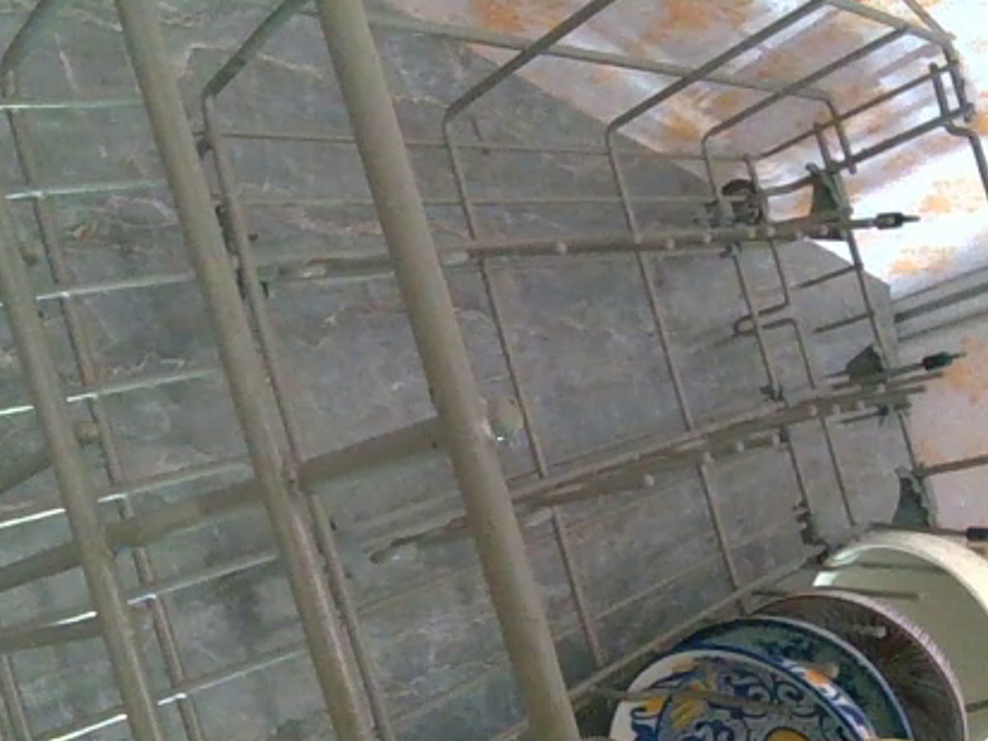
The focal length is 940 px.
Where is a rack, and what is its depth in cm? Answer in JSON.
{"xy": [307, 371], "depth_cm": 36.6}
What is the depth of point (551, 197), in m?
0.495
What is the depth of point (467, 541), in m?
0.404
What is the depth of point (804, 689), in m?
0.362
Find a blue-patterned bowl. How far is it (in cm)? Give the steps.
Position in the image: (797, 646)
Endpoints: (721, 623), (899, 705)
Apparent span = sqrt((899 - 721)**2 + (705 - 623)**2) = 196 px
True span ~ 7.8 cm
Distance = focal length * true span / apparent span = 940 * 7.8 / 196 = 37.4 cm
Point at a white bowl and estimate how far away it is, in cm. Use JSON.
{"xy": [936, 579], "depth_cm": 47.3}
